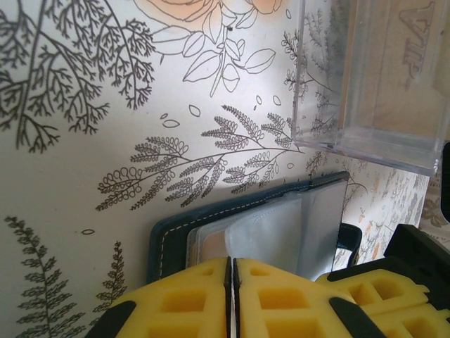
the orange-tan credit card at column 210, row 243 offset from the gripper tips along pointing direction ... 0.8 centimeters.
